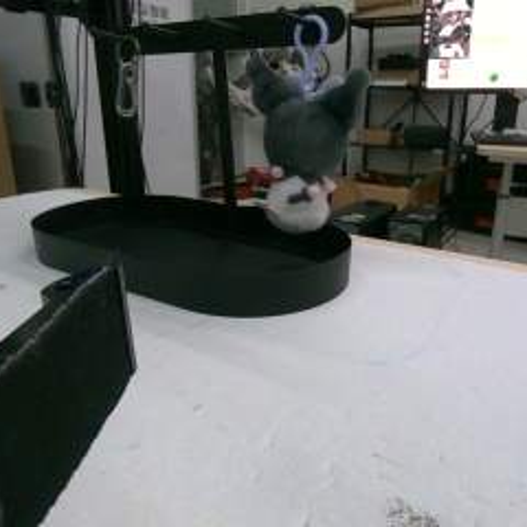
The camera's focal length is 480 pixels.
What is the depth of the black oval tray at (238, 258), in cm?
37.9
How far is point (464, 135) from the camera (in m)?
2.976
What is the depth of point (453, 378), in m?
0.246
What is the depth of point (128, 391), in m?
0.230
